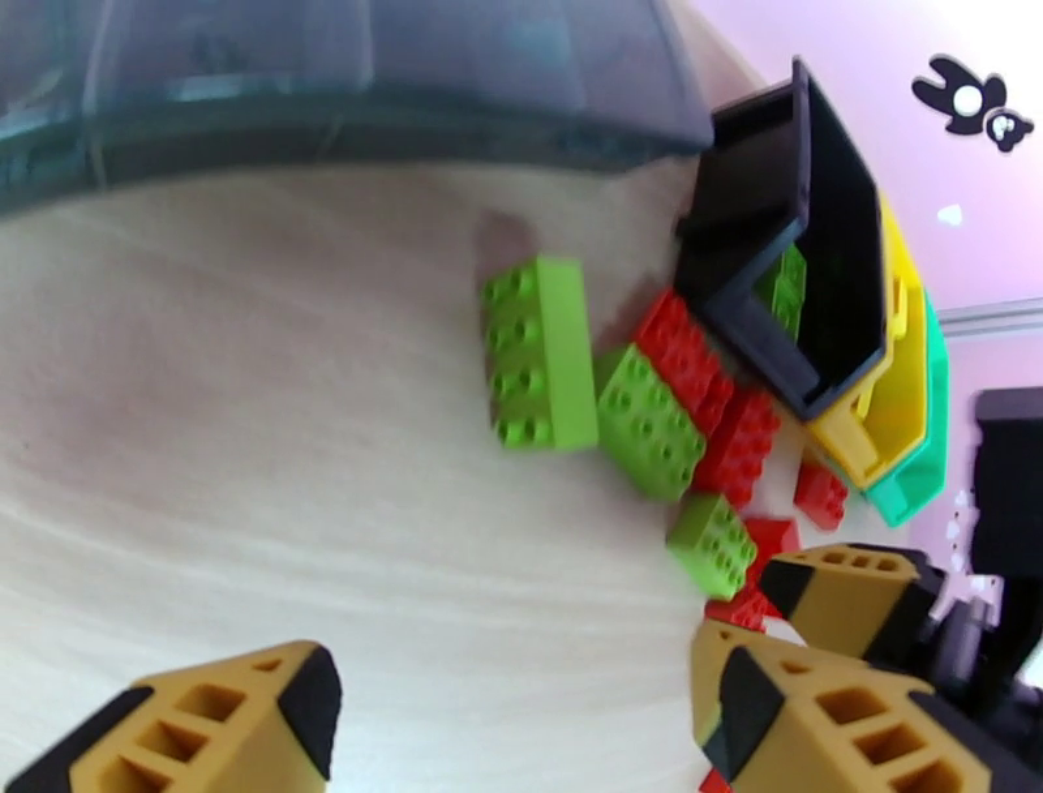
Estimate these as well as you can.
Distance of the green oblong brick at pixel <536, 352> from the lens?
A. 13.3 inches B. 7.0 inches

B

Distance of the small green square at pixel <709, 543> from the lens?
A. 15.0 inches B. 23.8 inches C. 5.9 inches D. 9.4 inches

D

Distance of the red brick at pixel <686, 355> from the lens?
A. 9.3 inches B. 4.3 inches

A

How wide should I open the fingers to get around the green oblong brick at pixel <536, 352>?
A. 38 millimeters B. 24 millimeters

A

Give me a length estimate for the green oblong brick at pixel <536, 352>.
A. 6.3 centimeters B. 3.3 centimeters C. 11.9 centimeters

A

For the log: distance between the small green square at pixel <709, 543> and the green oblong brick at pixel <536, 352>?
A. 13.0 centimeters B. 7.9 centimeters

A

